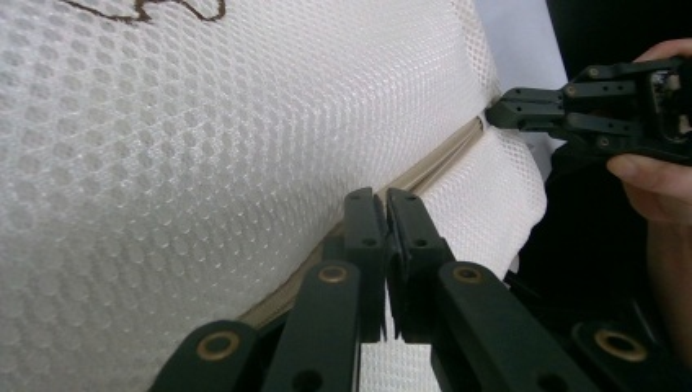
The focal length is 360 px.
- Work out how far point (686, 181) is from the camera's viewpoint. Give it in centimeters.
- In this image, the depth of point (686, 181) is roughly 21.1 centimeters.
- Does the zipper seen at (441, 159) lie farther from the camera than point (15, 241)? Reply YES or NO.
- YES
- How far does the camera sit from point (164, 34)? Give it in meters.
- Along the camera's viewing axis, point (164, 34) is 0.086 meters out.
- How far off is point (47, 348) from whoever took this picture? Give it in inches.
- The distance from the camera to point (47, 348) is 2.7 inches.
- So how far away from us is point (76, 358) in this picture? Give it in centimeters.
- The distance from the camera to point (76, 358) is 7.2 centimeters.
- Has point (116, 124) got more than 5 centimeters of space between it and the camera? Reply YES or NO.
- YES
